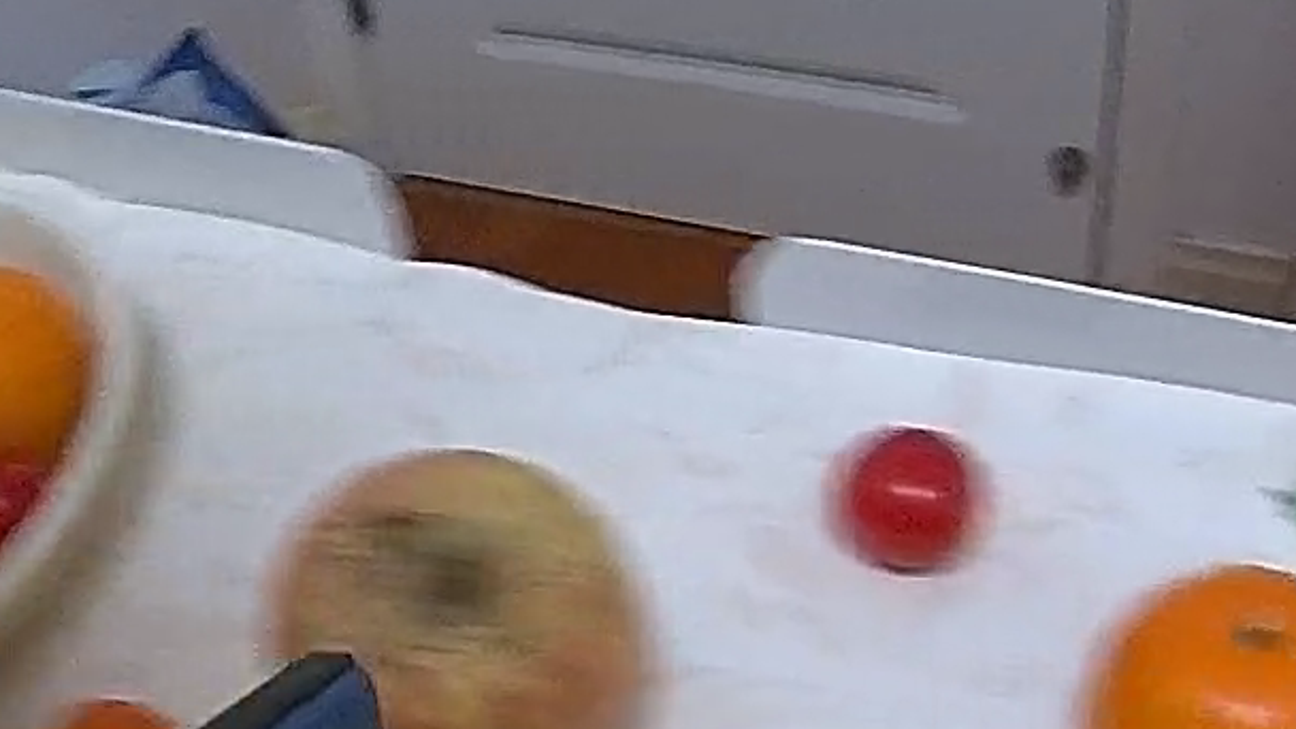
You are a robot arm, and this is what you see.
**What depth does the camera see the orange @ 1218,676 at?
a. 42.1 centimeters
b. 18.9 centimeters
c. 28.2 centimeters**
c

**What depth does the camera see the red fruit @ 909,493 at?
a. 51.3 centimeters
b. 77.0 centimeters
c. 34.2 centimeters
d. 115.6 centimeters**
c

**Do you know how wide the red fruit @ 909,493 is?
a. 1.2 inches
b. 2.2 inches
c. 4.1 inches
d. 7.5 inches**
a

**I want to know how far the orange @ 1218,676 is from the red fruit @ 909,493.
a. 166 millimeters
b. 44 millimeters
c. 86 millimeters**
c

